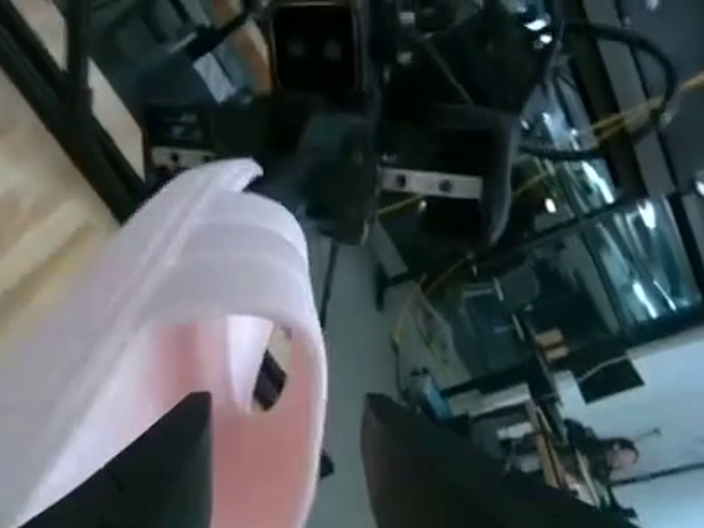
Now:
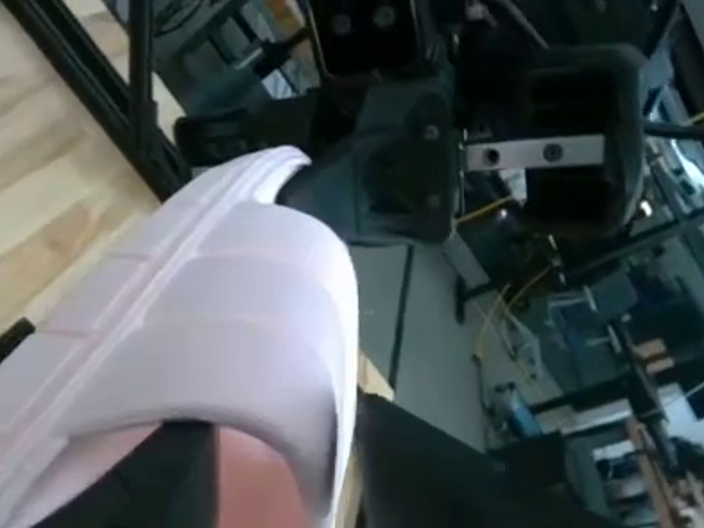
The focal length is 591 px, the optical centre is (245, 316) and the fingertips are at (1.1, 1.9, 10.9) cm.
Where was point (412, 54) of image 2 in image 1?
[351, 84]
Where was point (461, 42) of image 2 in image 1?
[390, 78]
